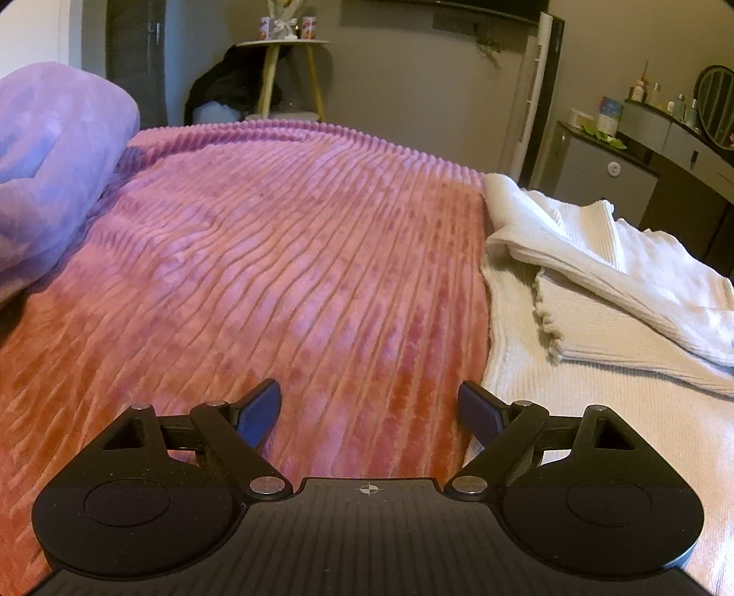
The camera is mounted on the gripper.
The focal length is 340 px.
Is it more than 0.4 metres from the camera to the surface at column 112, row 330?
No.
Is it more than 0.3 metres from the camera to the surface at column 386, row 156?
Yes.
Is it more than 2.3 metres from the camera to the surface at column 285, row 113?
No.
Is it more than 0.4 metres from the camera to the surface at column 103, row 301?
No.
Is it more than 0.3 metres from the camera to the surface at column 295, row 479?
No.
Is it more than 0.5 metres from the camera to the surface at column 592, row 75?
Yes.
